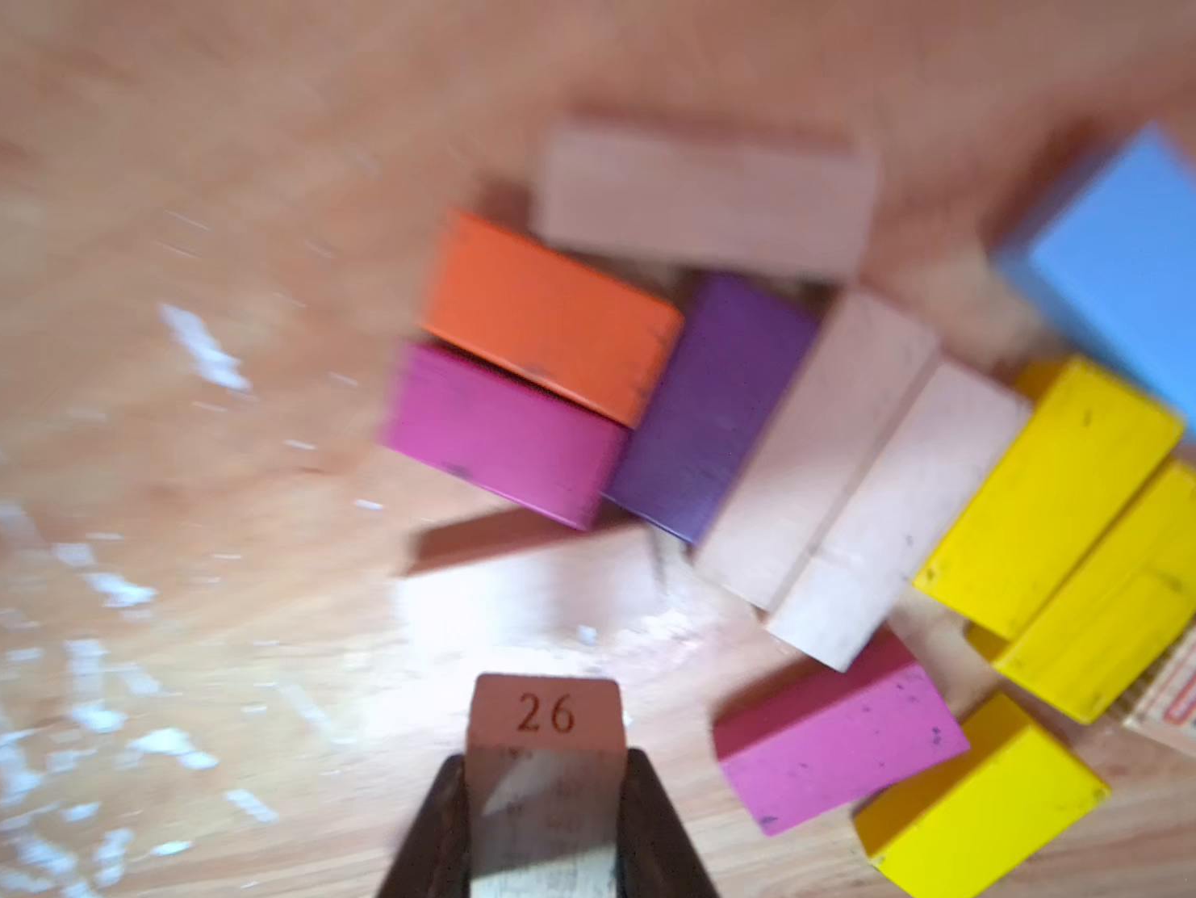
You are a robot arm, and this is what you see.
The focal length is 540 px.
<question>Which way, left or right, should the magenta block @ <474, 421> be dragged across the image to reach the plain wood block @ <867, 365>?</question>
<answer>right</answer>
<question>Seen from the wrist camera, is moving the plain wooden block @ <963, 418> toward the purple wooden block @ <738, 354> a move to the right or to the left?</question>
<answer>left</answer>
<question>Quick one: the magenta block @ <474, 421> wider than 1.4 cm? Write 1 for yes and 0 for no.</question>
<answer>1</answer>
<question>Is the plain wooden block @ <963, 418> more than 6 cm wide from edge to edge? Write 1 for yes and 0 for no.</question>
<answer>0</answer>
